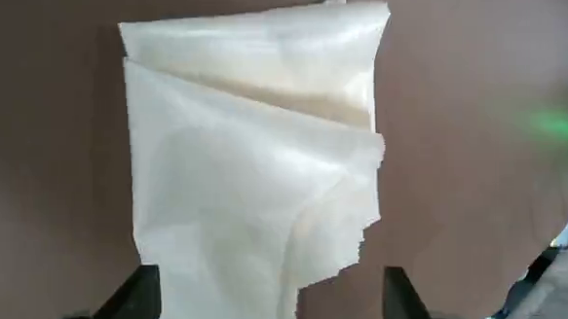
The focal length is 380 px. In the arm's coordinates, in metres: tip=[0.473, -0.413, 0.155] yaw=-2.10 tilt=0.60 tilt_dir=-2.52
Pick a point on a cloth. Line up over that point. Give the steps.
Cloth: at (253, 204)
Going straight down, the gripper lands at: (202, 188)
Error right in the picture ≈ 0.028 m
Error up in the picture ≈ -0.014 m
Picture right, in the arm's axes = (cos(yaw), sin(yaw)) = (cos(-2.10), sin(-2.10)) = (-0.505, -0.863)
Picture up, in the arm's axes = (-sin(yaw), cos(yaw)) = (0.863, -0.505)
Move = error right × picture right + error up × picture up = 0.028 × (-0.505, -0.863) + (-0.014) × (0.863, -0.505) = (-0.026, -0.017) m
New position = tip + move = (0.473, -0.413) + (-0.026, -0.017) = (0.447, -0.430) m
Distance to move = √((-0.026)² + (-0.017)²) = 0.031 m
Already lined up (within 0.02 m)? 0.031 ≥ 0.02, so no
